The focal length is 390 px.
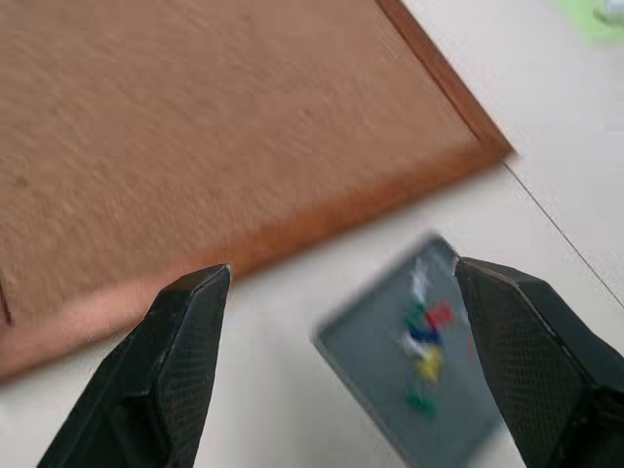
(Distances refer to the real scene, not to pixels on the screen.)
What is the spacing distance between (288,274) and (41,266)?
0.361ft

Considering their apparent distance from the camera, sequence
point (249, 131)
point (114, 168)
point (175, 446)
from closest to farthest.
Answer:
point (175, 446), point (114, 168), point (249, 131)

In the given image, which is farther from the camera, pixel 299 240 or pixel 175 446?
pixel 299 240

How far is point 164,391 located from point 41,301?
0.434 feet

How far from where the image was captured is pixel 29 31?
20.7 cm

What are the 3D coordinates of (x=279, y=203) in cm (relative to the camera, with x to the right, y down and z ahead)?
(-1.4, -1.7, 19.6)

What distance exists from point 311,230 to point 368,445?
0.336 ft

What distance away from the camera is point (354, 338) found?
187 millimetres

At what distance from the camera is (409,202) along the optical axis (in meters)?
0.215

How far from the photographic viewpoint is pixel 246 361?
175 mm

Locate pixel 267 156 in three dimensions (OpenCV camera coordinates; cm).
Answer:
(-2.1, -4.3, 20.6)

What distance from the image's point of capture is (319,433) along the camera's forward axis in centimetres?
17.0

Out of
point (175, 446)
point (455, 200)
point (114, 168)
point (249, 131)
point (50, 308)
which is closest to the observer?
point (175, 446)

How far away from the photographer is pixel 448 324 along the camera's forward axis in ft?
0.648

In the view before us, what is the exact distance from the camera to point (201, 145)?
0.201 metres

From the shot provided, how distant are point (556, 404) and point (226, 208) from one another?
0.515 feet

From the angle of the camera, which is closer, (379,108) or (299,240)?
(299,240)

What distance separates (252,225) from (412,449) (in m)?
0.128

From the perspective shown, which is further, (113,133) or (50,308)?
(113,133)

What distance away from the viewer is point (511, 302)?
0.249 feet

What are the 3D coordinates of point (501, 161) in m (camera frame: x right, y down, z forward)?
(0.122, -0.047, 0.238)

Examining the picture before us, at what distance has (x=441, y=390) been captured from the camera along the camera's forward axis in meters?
0.185

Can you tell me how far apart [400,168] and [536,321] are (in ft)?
0.529
